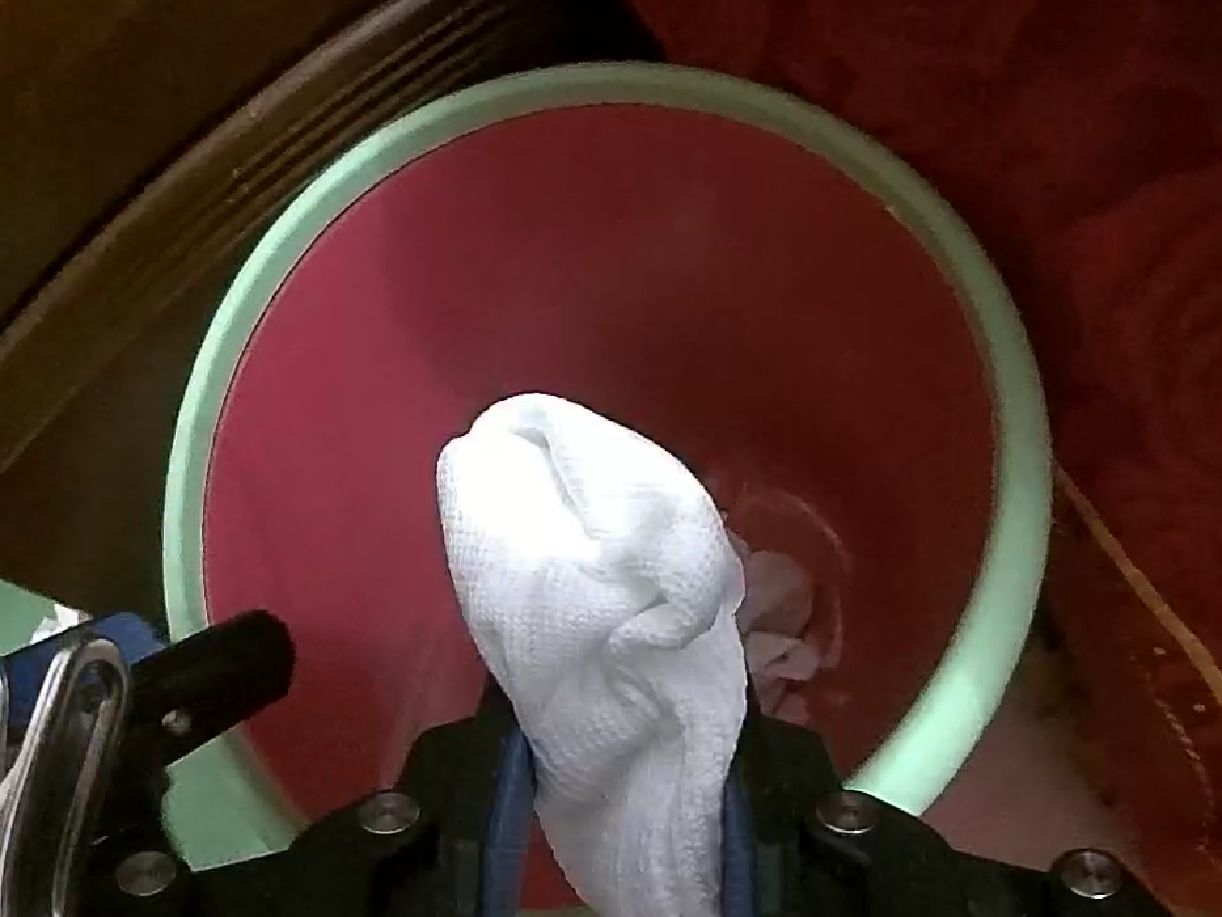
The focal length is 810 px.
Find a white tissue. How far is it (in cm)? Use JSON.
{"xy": [591, 557], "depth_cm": 10.0}
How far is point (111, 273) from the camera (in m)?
0.23
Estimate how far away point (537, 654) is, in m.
0.10
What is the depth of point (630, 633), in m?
0.09
